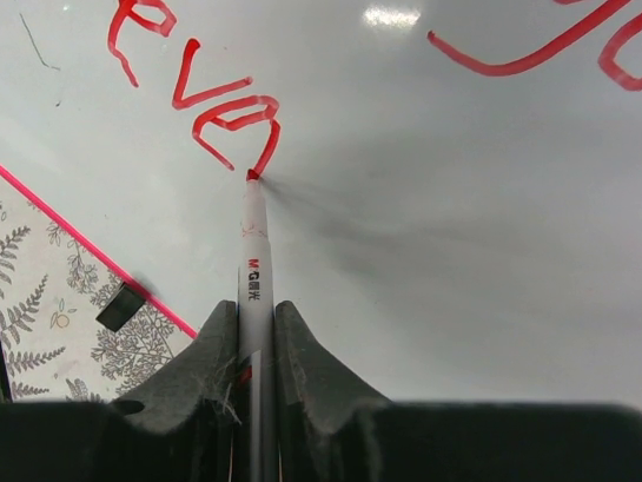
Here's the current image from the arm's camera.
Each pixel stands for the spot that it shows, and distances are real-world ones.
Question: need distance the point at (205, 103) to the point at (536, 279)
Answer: 122 mm.

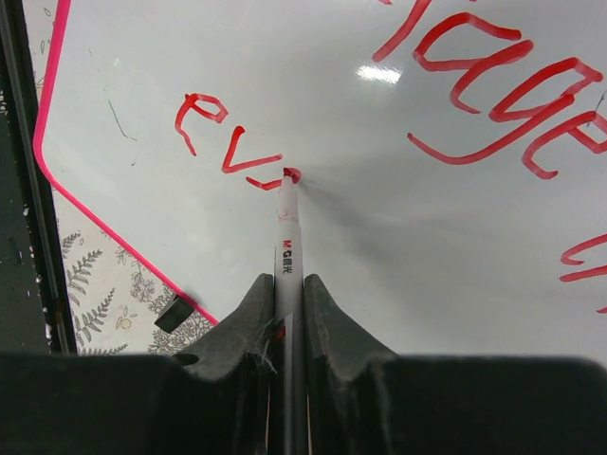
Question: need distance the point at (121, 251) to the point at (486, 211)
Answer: 245 mm.

